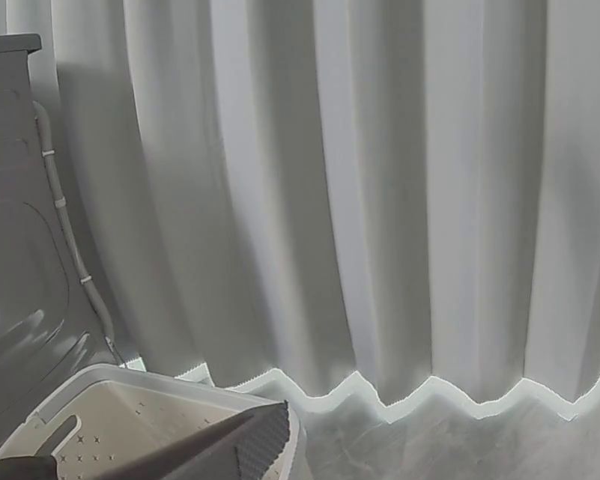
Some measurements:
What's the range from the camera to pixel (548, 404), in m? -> ~0.696 m
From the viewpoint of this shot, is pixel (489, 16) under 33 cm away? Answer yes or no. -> No
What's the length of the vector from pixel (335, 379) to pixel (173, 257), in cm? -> ~44.3 cm
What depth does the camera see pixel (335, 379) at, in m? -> ~0.900 m
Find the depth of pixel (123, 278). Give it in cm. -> ~94.0 cm
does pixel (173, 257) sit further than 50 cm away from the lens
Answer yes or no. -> Yes
